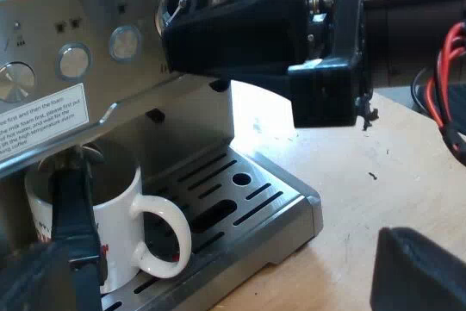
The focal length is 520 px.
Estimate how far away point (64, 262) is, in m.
0.11
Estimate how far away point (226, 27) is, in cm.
22.8
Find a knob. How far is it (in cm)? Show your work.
Location: (15, 78)
Opposite edges: (14, 62), (14, 102)
Size in the image = 102 − 62 = 40 px
Actual size ≈ 1.9 cm
Depth = focal length × actual size ÷ size in the image = 520 × 1.9 ÷ 40 = 24.7 cm
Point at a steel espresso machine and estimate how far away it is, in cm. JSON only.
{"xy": [66, 44], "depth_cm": 24.3}
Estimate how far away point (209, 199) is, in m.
0.49
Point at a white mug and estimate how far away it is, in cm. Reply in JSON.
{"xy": [120, 203], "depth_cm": 35.7}
